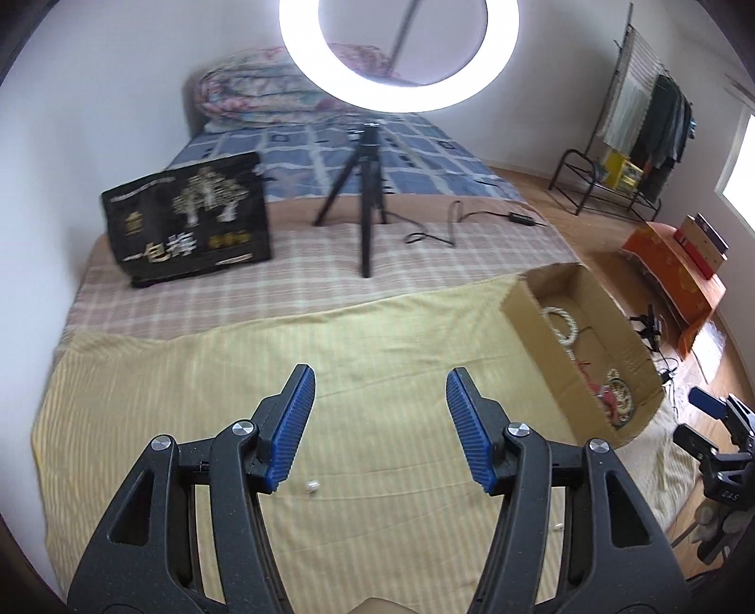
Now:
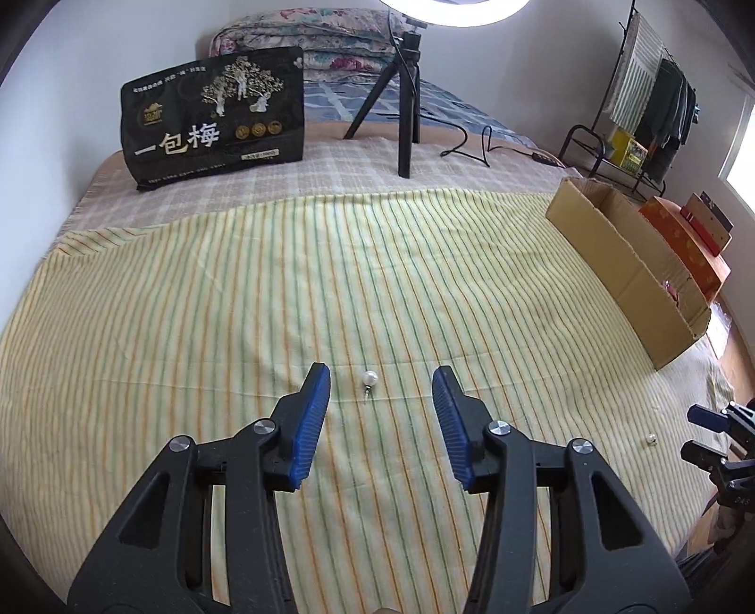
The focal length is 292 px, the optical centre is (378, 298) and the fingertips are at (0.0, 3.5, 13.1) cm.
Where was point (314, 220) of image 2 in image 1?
[277, 343]
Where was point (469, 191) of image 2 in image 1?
[421, 295]
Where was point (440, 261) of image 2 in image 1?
[378, 385]
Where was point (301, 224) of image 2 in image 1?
[267, 348]
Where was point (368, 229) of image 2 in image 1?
[322, 353]
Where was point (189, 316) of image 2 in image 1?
[190, 433]
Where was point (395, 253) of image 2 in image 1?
[341, 379]
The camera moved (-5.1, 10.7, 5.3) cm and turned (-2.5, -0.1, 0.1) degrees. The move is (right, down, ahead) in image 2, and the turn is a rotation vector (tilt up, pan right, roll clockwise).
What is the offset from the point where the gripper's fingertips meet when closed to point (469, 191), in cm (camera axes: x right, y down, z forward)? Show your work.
Match in image 1: (421, 295)
Lens distortion: too large to triangulate
Estimated depth ≈ 31.5 cm
Right of the camera ≈ 10.7 cm
Down from the camera ≈ -12.5 cm
Offset = (right, down, depth) − fingertips = (10.7, -12.5, 31.5) − (0.0, 3.5, 13.1) = (10.7, -16.0, 18.4) cm
Between the fingers? no
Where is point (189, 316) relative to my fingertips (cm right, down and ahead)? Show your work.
Match in image 1: (190, 433)
Lens distortion: too large to triangulate
Estimated depth ≈ 16.7 cm
Right of the camera ≈ -12.8 cm
Down from the camera ≈ 1.2 cm
Offset = (right, down, depth) − fingertips = (-12.8, 1.2, 16.7) − (0.0, 3.5, 13.1) = (-12.8, -2.3, 3.6) cm
Between the fingers? no
